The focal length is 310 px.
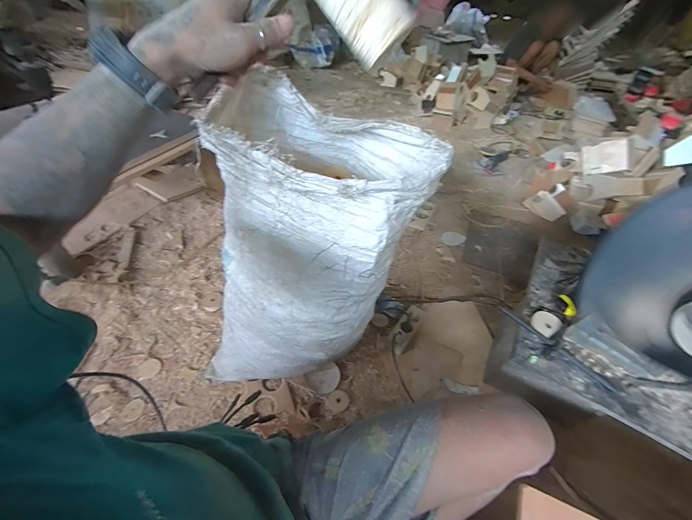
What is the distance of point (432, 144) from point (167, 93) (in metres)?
0.368

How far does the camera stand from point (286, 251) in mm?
520

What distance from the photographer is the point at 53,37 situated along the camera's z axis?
30.79 inches

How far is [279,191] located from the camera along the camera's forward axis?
0.472m

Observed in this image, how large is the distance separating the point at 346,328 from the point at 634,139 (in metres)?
1.785

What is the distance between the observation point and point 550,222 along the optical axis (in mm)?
1508

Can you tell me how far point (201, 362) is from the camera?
0.876 metres

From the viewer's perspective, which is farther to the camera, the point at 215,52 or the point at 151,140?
the point at 151,140

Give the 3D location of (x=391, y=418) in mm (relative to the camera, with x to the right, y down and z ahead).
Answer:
(67, 234, 464)

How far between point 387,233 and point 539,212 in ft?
4.738

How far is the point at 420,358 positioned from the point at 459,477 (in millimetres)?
522

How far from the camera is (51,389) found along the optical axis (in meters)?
0.227

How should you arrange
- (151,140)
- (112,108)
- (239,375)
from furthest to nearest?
(151,140)
(239,375)
(112,108)

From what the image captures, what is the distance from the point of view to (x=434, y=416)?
44.0 cm

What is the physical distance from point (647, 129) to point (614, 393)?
1.725 meters

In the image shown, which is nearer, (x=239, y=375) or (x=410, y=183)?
(x=410, y=183)

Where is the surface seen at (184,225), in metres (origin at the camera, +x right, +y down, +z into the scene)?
(-0.676, -0.142, 1.314)

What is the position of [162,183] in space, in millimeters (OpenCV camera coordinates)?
(-879, -367, 1507)

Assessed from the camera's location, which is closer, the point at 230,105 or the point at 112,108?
the point at 112,108

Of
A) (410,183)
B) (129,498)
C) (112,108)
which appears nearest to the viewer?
(129,498)

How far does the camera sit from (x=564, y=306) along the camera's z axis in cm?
66.0

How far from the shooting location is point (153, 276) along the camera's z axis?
1.114 m

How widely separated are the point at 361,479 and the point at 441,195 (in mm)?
1413
